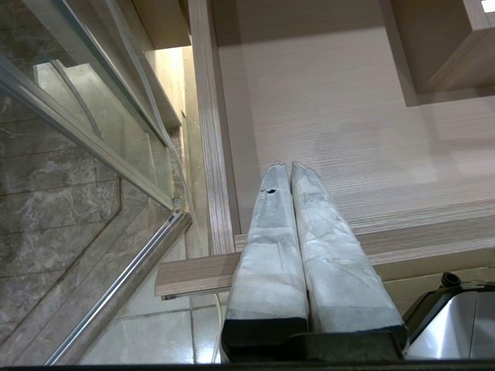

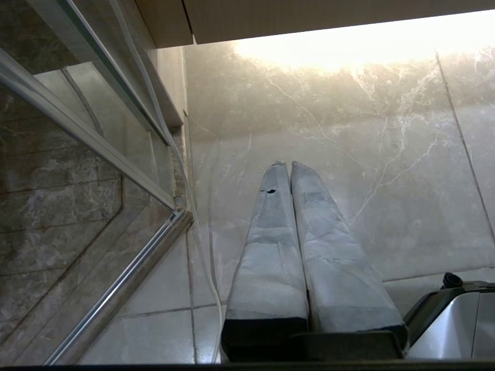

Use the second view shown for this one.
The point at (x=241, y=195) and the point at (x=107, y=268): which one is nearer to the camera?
The point at (x=107, y=268).
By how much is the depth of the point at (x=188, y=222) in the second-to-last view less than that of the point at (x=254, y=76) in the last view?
0.110 m.
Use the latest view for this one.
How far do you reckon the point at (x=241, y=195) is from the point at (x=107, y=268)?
About 0.264 m.
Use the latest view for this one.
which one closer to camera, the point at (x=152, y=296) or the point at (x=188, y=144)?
The point at (x=152, y=296).
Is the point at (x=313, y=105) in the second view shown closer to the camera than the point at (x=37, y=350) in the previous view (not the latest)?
No.
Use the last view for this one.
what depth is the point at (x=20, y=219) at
About 0.592 m.
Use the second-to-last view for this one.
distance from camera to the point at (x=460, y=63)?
About 0.362 m.
